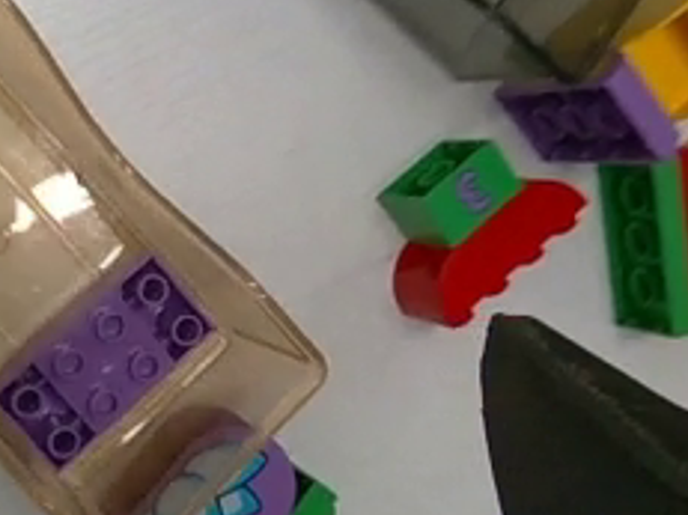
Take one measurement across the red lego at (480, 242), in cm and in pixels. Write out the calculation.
Physical size ≈ 6.1 cm
Edge pixels: (406, 310), (547, 182)
Apparent size = √((547 − 406)² + (310 − 182)²) = 190 px
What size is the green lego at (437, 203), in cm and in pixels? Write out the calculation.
Physical size ≈ 4.1 cm
Edge pixels: (403, 234), (499, 149)
Apparent size = √((499 − 403)² + (234 − 149)²) = 128 px
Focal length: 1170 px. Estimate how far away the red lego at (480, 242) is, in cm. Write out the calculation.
Distance = focal length × physical size ÷ apparent size = 1170 × 6.1 ÷ 190 = 37.6 cm
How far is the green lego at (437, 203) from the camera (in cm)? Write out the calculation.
Distance = focal length × physical size ÷ apparent size = 1170 × 4.1 ÷ 128 = 37.5 cm
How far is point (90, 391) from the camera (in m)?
0.340
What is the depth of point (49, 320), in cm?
35.8
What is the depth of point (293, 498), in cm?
35.2
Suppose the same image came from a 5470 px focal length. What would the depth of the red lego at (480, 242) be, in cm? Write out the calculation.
Distance = focal length × physical size ÷ apparent size = 5470 × 6.1 ÷ 190 = 175.6 cm
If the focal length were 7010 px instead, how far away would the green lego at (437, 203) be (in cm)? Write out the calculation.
Distance = focal length × physical size ÷ apparent size = 7010 × 4.1 ÷ 128 = 224.5 cm
